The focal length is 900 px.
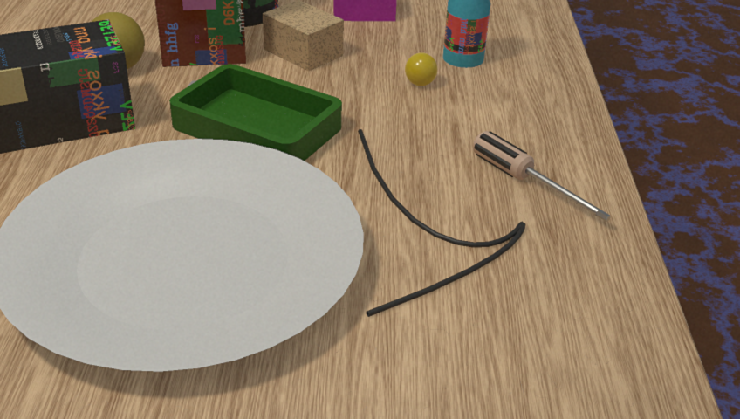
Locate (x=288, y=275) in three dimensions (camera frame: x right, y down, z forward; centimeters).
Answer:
(-5.8, 4.7, 64.0)

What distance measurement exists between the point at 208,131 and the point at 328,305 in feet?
0.840

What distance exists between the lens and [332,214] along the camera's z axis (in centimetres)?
67.9

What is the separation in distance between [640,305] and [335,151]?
0.953 feet

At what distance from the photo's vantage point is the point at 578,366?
58.7cm

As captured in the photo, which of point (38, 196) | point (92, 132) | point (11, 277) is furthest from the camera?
point (92, 132)

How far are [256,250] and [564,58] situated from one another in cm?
43.9

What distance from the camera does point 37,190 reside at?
0.681 metres

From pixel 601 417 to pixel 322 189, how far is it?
10.78 inches

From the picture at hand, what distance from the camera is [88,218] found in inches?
26.82

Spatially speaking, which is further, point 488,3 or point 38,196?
point 488,3

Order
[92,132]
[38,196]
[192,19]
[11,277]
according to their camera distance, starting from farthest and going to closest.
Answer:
[192,19]
[92,132]
[38,196]
[11,277]

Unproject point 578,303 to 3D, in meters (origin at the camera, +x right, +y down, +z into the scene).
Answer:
(0.148, 0.066, 0.635)

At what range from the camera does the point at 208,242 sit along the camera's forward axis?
66.9 centimetres

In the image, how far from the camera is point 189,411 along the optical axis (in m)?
0.545

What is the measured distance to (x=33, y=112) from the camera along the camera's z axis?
751 millimetres

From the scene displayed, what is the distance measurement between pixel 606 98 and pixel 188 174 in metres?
1.783

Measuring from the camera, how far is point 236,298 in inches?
24.43

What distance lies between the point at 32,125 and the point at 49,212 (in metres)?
0.121

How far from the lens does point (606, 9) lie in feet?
9.093

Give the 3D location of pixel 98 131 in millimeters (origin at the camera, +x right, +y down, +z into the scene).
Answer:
(-237, -68, 785)

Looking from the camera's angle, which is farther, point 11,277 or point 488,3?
point 488,3

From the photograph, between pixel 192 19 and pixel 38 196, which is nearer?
pixel 38 196
